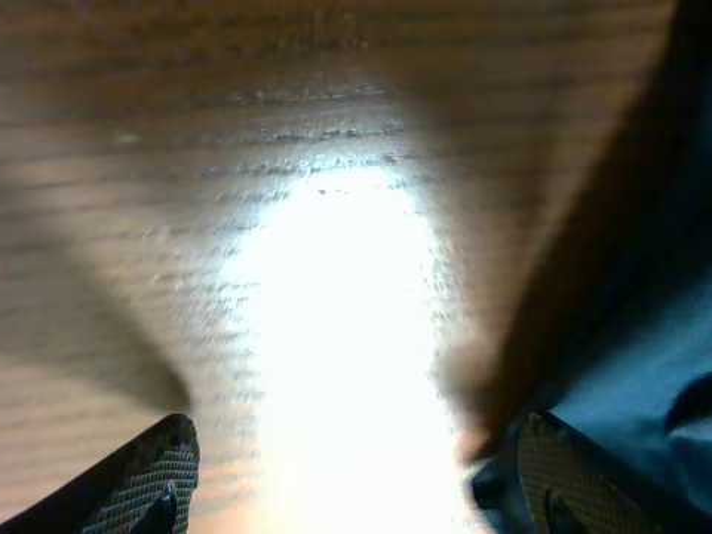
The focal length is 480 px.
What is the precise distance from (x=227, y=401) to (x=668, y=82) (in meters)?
0.093

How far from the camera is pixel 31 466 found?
0.102m

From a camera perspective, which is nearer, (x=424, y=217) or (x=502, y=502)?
(x=424, y=217)

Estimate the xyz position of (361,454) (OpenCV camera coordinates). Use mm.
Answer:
(1, 47, 119)

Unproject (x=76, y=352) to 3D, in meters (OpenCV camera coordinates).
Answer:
(-0.048, 0.015, 0.083)

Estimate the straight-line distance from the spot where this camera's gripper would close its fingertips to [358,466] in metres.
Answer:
0.033

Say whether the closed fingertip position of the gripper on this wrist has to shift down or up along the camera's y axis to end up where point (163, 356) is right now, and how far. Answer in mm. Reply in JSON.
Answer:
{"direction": "up", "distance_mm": 18}

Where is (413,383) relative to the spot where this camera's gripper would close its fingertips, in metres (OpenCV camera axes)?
(0.012, -0.009, 0.009)

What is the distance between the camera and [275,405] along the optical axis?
0.331 ft

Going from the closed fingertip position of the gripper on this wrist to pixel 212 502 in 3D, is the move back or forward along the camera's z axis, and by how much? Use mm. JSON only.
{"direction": "forward", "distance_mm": 30}

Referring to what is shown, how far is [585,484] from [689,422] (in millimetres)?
45

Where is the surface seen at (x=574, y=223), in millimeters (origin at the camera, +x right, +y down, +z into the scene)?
(37, -7, 82)

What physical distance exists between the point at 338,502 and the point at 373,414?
0.043 meters

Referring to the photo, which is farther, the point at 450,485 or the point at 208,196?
the point at 450,485

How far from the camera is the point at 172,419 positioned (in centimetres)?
8.9

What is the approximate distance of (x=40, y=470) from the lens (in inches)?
4.08

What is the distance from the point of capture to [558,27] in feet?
0.196

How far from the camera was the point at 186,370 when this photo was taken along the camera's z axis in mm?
90

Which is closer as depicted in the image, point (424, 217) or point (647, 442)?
point (424, 217)

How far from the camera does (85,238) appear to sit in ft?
0.224

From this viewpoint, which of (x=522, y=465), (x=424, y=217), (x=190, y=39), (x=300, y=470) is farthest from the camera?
(x=300, y=470)

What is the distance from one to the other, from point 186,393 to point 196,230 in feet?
0.130

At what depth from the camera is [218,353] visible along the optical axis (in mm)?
88

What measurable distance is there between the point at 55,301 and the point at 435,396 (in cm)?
7.7

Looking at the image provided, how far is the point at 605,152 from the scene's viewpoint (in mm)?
73

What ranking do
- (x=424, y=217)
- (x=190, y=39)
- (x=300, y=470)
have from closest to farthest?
1. (x=190, y=39)
2. (x=424, y=217)
3. (x=300, y=470)

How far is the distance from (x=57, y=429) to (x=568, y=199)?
0.105 m
